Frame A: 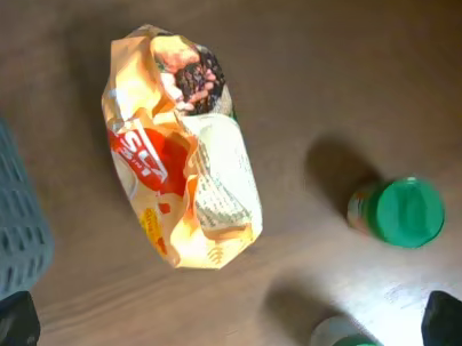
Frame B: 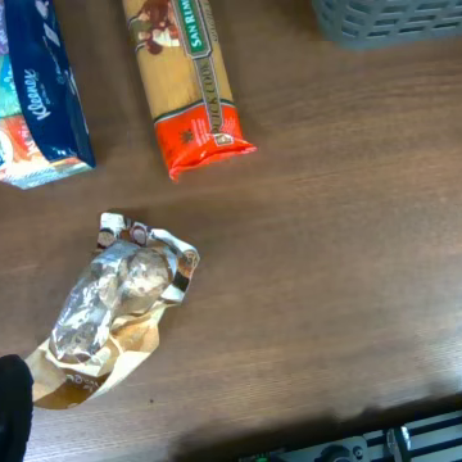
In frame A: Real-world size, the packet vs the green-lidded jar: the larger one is the packet.
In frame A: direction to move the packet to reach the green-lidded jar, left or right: right
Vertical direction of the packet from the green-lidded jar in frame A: up
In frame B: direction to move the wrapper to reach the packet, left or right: left
